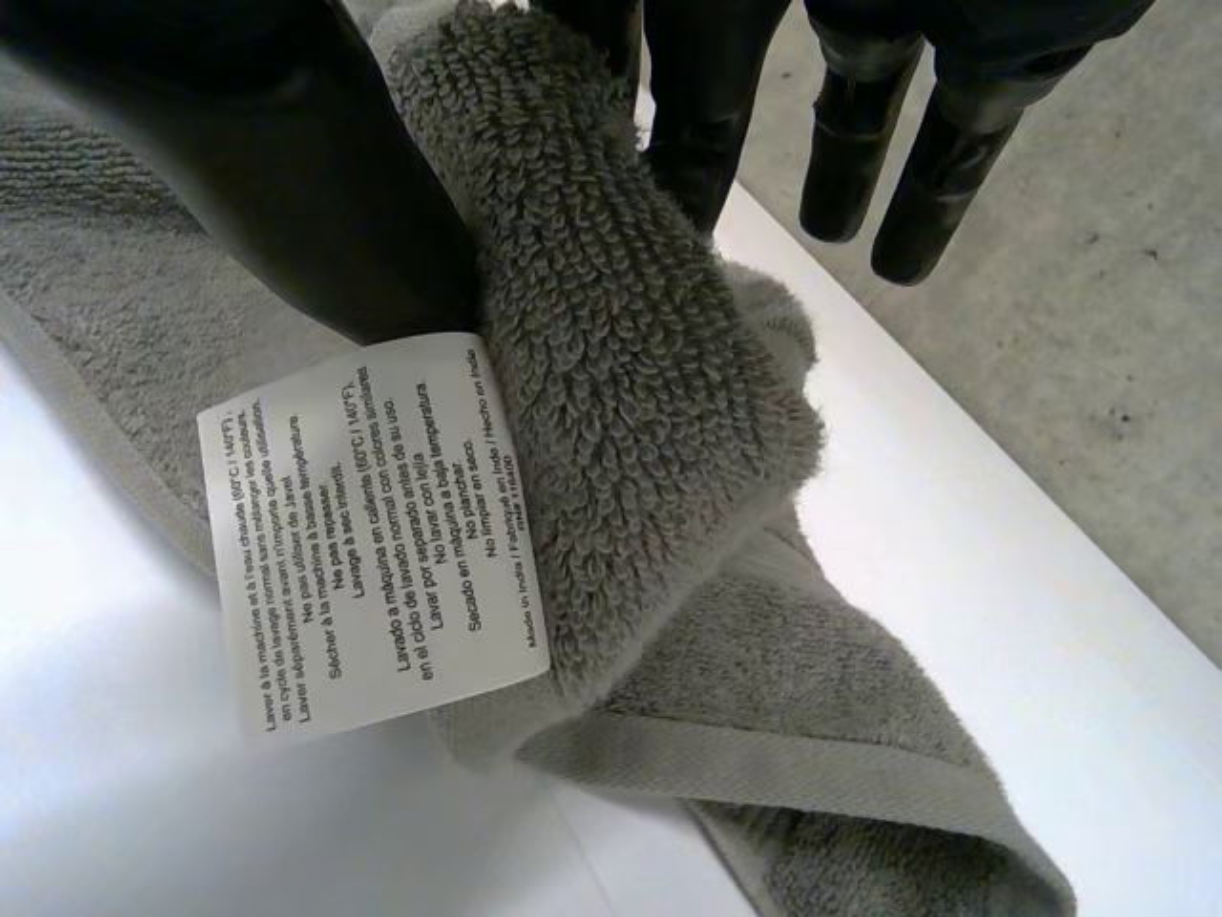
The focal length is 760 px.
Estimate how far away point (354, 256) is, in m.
0.084
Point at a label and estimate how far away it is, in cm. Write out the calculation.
Pixel: (373, 535)
Endpoints: (332, 359), (402, 713)
Span in pixels = sqrt((402 - 332)^2 + (713 - 359)^2) = 361 px
True span: about 4.8 cm
Distance = focal length * true span / span in pixels = 760 * 4.8 / 361 = 10.1 cm
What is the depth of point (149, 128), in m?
0.064
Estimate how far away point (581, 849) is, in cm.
17.2
